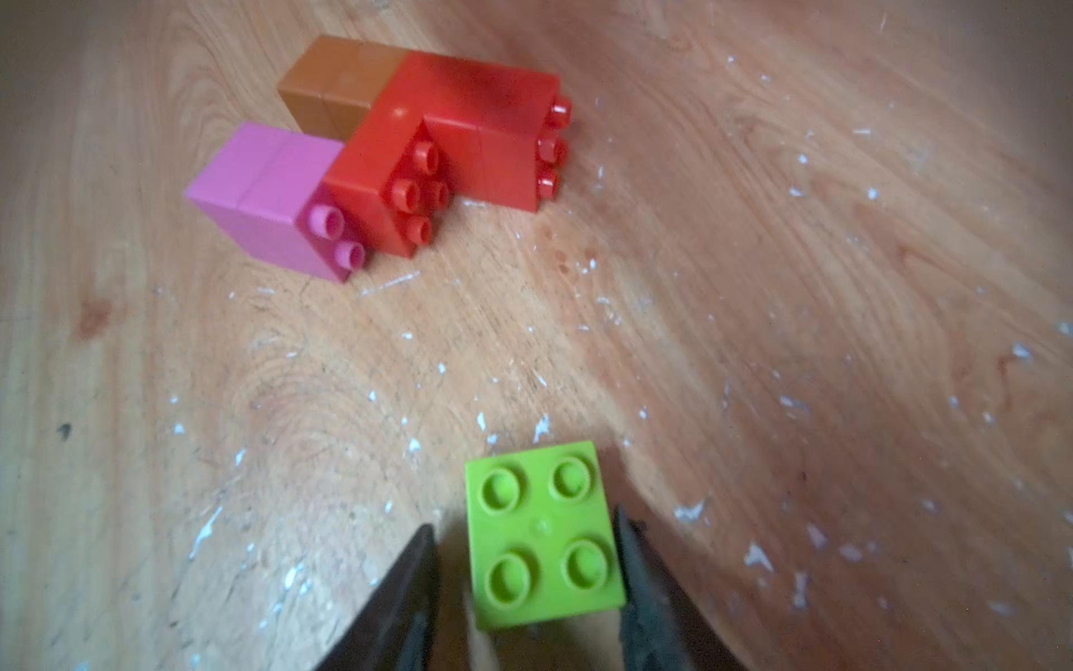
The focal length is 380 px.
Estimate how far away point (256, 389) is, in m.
0.120
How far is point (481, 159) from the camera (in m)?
0.130
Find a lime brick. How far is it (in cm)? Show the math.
Pixel: (545, 571)
Endpoints: (469, 547), (610, 522)
Size in pixels = √((610 − 469)² + (547 − 522)²) = 143 px
Physical size ≈ 3.2 cm
Distance from the camera = focal length × physical size / size in pixels = 380 × 3.2 / 143 = 8.5 cm
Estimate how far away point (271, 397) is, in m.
0.119
